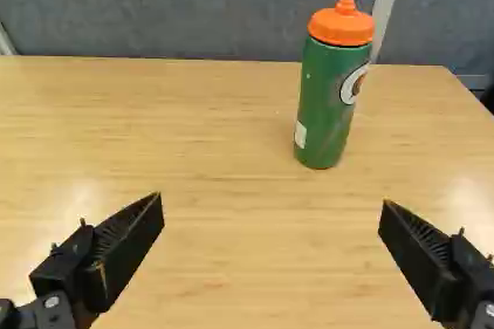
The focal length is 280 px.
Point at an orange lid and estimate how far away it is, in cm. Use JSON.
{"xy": [344, 25], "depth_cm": 28.5}
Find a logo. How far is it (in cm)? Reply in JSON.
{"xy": [351, 83], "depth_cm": 31.7}
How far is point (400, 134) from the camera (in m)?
0.47
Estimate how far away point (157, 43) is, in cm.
65.1
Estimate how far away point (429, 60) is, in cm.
68.4
